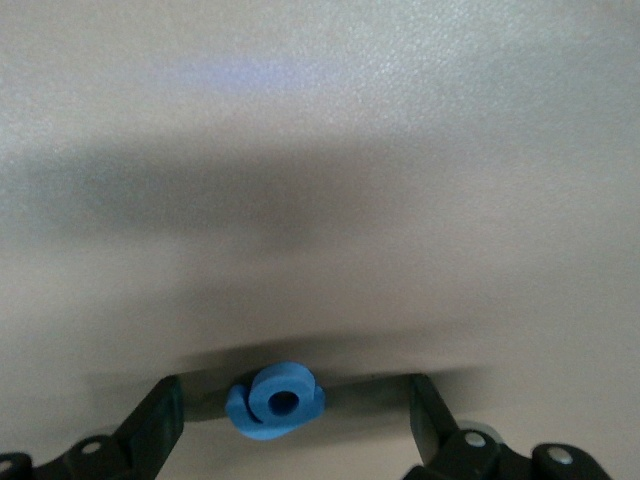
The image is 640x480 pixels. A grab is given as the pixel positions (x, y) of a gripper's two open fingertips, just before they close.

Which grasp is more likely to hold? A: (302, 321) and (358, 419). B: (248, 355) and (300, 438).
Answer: B

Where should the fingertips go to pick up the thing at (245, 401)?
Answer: [[241, 351], [306, 442]]

